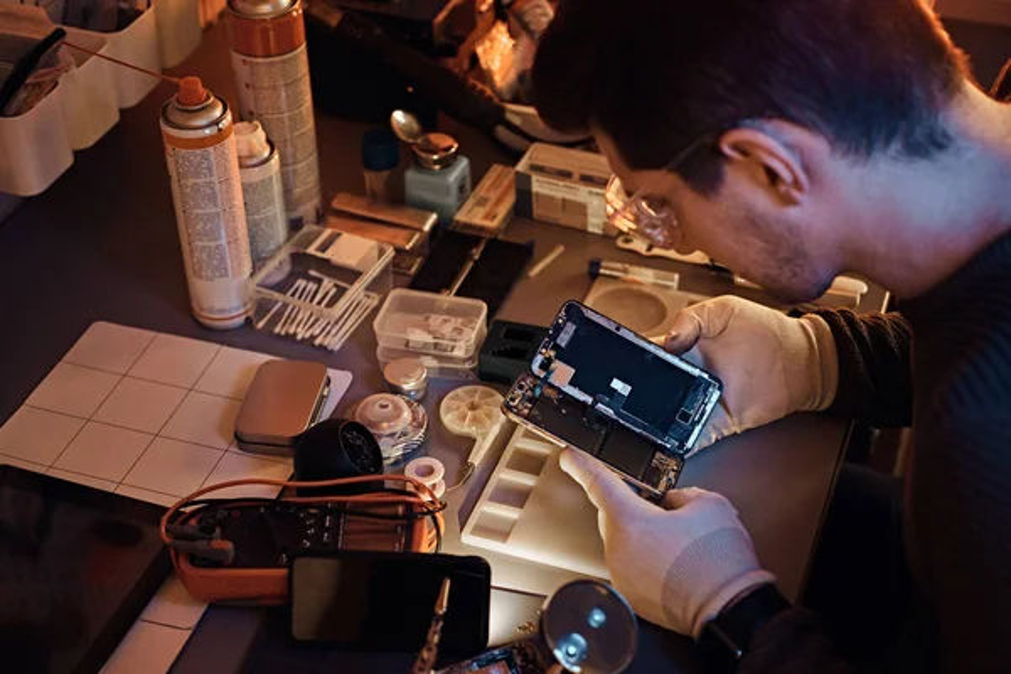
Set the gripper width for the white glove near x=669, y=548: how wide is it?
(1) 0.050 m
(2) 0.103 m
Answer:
2
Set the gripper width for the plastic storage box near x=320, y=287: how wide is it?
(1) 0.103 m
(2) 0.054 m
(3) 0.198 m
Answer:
1
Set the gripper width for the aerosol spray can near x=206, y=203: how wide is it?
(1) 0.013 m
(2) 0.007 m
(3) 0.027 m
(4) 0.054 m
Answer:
4
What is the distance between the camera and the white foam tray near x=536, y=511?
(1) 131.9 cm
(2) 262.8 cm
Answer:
1
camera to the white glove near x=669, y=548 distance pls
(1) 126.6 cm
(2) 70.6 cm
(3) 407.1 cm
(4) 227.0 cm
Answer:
1
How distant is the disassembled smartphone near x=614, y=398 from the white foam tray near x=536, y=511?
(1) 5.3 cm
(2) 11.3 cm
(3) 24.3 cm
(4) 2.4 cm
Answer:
2
